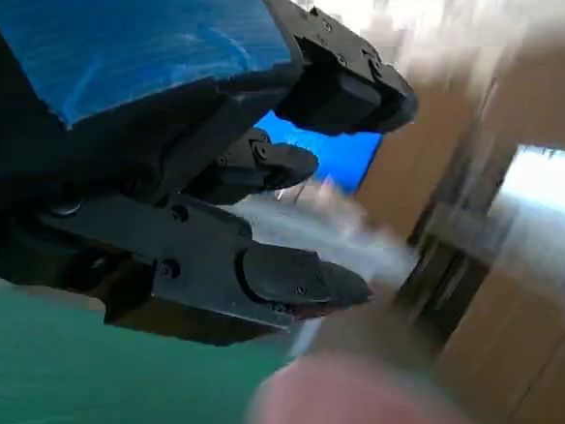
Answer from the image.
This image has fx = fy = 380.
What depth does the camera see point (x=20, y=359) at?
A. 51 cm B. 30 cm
B
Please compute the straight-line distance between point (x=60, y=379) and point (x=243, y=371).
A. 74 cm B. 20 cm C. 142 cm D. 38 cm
B
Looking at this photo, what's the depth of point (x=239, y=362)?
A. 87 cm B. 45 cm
B
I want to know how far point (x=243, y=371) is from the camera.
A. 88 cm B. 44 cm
B
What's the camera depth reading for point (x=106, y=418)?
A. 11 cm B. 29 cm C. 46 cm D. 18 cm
B
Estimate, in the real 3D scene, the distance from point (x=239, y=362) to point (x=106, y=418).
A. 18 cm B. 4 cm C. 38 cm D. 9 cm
A
